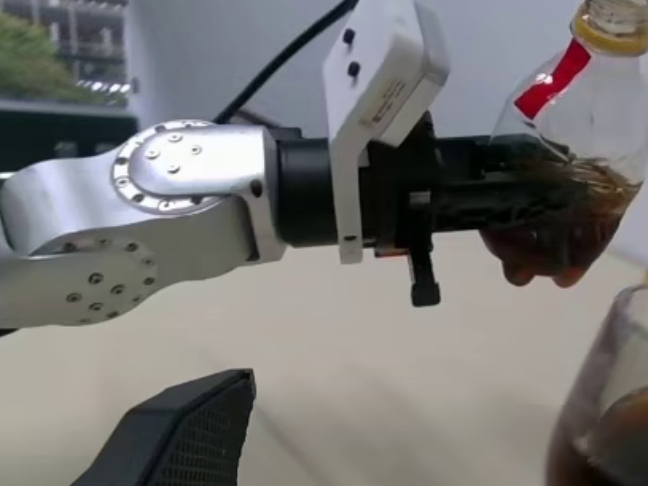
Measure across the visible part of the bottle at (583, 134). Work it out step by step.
Actual span ≈ 6.8 cm
Opposite edges: (510, 97), (647, 166)
Span in pixels = √((647 − 510)² + (166 − 97)²) = 153 px
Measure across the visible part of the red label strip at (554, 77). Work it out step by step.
Actual span ≈ 3.3 cm
Opposite edges: (522, 113), (583, 48)
Span in pixels = √((583 − 522)² + (113 − 48)²) = 89 px
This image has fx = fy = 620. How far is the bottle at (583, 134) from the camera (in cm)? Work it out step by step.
Distance = focal length × actual span / span in pixels = 620 × 6.8 / 153 = 27.6 cm
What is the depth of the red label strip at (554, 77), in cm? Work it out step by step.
Distance = focal length × actual span / span in pixels = 620 × 3.3 / 89 = 23.0 cm
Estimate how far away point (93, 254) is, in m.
0.23
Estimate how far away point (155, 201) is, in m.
0.23
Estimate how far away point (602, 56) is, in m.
0.23
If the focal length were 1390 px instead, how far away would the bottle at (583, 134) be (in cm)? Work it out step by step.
Distance = focal length × actual span / span in pixels = 1390 × 6.8 / 153 = 61.8 cm
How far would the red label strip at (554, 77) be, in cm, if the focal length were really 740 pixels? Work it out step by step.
Distance = focal length × actual span / span in pixels = 740 × 3.3 / 89 = 27.4 cm
